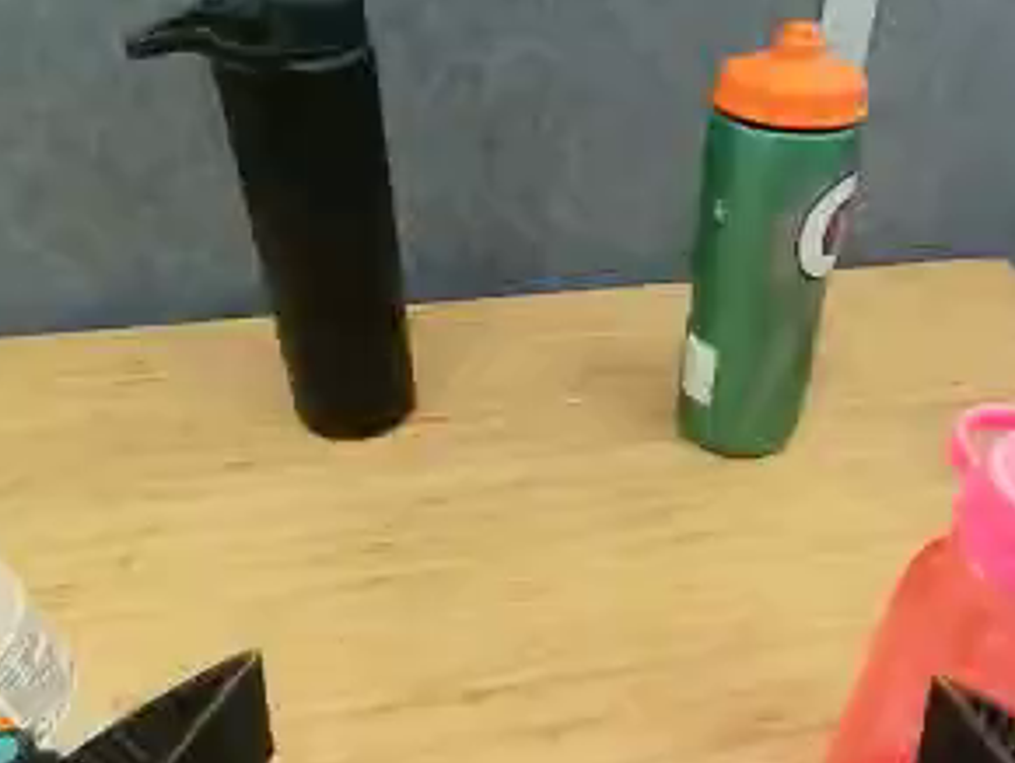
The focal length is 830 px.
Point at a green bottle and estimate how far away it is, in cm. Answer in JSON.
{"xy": [789, 99], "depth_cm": 36.9}
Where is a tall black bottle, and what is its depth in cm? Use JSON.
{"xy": [274, 19], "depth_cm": 34.8}
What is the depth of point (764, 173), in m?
0.385
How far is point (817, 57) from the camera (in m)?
0.379
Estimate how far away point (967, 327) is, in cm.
62.2
